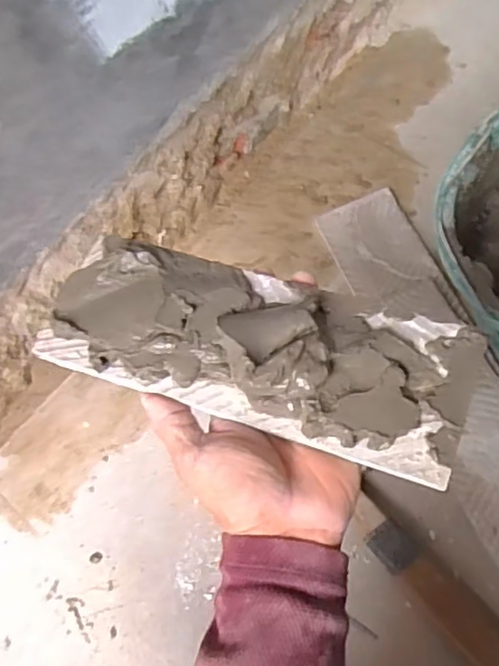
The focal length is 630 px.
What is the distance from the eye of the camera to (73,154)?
0.558 m

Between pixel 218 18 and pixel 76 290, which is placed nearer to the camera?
pixel 76 290

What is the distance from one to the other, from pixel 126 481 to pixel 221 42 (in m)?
0.453

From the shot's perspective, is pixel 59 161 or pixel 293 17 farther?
pixel 293 17

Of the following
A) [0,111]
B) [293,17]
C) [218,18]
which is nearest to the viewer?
[0,111]

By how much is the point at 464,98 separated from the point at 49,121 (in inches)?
20.59

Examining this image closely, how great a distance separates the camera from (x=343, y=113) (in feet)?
2.677

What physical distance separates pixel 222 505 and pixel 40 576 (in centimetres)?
40.9

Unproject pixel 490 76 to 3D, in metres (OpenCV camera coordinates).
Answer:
(0.306, -0.324, 0.796)

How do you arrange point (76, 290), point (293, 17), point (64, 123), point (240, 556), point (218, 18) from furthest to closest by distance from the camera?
point (293, 17) > point (218, 18) > point (64, 123) > point (76, 290) > point (240, 556)

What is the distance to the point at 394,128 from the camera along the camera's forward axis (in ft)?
2.594

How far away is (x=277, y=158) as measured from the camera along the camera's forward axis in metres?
0.802

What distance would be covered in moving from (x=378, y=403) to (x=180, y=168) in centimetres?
46.9

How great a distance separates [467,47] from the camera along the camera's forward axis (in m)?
0.822

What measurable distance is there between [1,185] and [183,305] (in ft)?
0.798

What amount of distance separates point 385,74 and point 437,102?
8.5 centimetres

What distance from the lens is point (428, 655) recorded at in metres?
0.535

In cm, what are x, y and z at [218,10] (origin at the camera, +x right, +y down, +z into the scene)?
(-2.8, -29.7, 59.3)

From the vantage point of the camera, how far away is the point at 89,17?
1.626 feet

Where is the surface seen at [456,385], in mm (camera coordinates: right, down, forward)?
(111, 28, 333)

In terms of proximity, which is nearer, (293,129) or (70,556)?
(70,556)

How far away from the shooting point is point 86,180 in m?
0.591

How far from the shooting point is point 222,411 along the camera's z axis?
352mm
